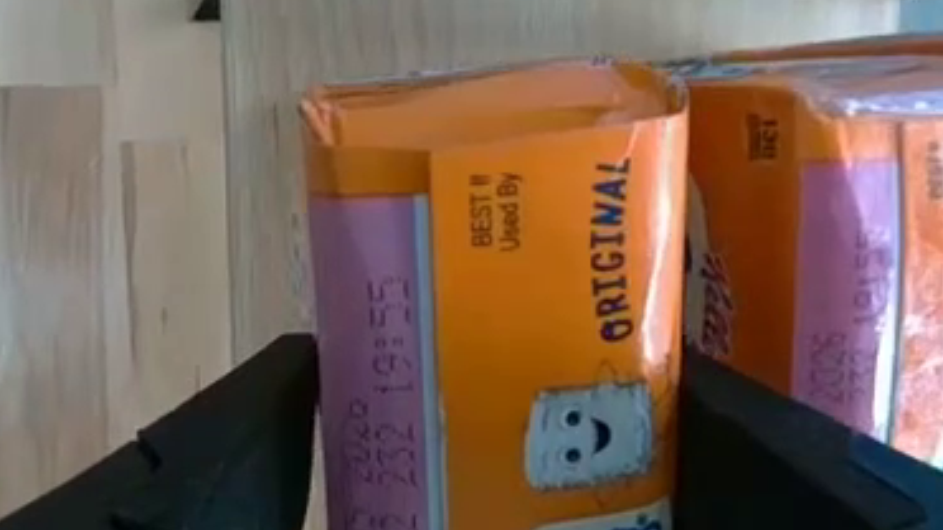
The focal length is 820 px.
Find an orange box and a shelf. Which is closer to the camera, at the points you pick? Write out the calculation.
Orange box: pixel (503, 348), depth: about 8.3 cm
Shelf: pixel (414, 21), depth: about 20.1 cm
Compare the depths: 8.3 < 20.1
Closer to the camera: orange box
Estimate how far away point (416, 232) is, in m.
0.081
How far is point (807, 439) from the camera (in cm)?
7.2
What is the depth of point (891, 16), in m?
0.241
